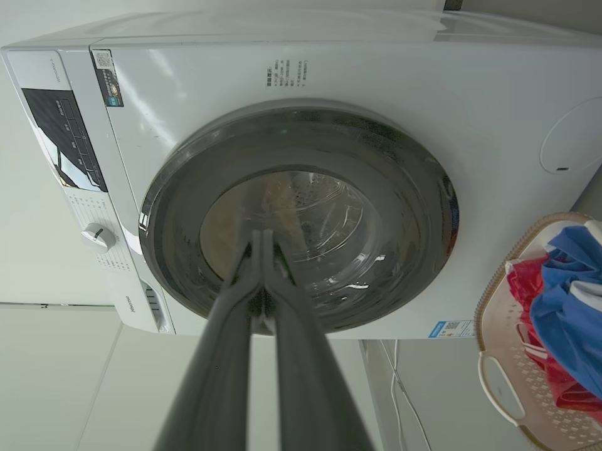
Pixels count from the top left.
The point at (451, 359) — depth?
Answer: 37.2 inches
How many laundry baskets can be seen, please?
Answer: One basket.
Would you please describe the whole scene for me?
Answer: A white washing machine with a round, dark-rimmed door fills much of the view, and the image appears rotated so that its control panel is on the left. A dark gripper reaches in from the bottom edge, in front of the door. At the lower right, a light pinkish basket holds blue and red fabric, and the walls around are pale.
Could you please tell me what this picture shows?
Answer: It shows a white front-loading washing machine lying sideways in the frame, with a gripper in front of it and a basket of clothes nearby.
